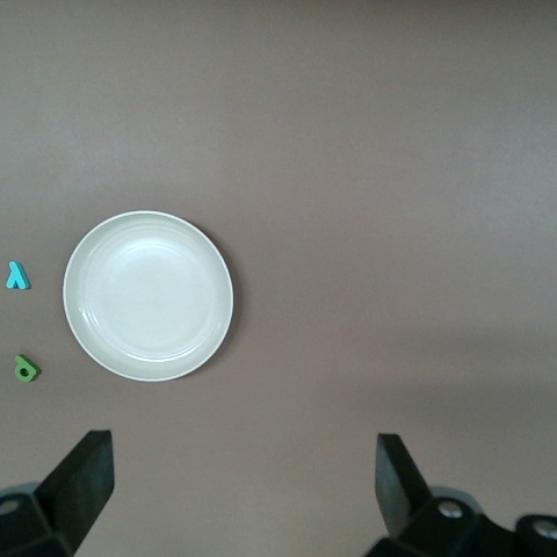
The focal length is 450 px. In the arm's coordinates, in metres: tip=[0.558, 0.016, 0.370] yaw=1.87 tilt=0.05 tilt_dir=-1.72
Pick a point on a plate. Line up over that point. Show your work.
Plate: at (147, 281)
Going straight down, the gripper lands at: (280, 301)
Offset right in the picture ~ -0.157 m
Offset up in the picture ~ 0.025 m
Picture right, in the arm's axes = (cos(yaw), sin(yaw)) = (cos(1.87), sin(1.87)) = (-0.295, 0.956)
Picture up, in the arm's axes = (-sin(yaw), cos(yaw)) = (-0.956, -0.295)
Move = offset right * picture right + offset up * picture up = -0.157 * (-0.295, 0.956) + 0.025 * (-0.956, -0.295) = (0.022, -0.157) m
Goal = tip + move = (0.558, 0.016) + (0.022, -0.157) = (0.580, -0.141) m
Distance to move = sqrt(0.022**2 + (-0.157)**2) = 0.159 m
Lined up before moving (within 0.02 m)? 0.159 >= 0.02, so no
